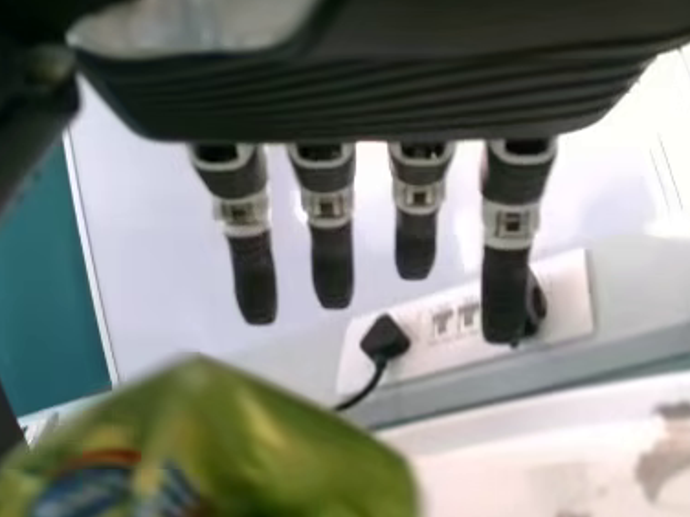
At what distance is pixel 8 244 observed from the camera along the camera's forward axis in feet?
3.231

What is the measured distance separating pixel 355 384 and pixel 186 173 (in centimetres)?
36.1

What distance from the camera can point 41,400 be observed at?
943 millimetres

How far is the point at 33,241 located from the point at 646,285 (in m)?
0.823

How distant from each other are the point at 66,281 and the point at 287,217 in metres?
0.382

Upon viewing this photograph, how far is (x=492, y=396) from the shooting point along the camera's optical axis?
1.619ft

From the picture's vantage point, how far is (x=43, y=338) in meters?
0.938

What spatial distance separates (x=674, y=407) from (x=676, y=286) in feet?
0.941

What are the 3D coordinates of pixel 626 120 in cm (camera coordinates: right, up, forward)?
(23.2, 11.8, 54.3)

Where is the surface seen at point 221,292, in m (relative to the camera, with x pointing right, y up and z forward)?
(-0.137, -0.036, 0.754)

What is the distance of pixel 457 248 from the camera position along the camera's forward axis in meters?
0.612

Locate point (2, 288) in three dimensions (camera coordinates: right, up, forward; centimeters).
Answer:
(-52.7, -3.9, 99.4)

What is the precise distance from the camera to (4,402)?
1.940 ft

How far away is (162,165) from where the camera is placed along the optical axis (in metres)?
0.806

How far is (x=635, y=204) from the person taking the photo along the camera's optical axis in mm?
539

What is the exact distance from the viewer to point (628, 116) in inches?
21.41

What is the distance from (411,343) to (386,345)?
0.022 meters
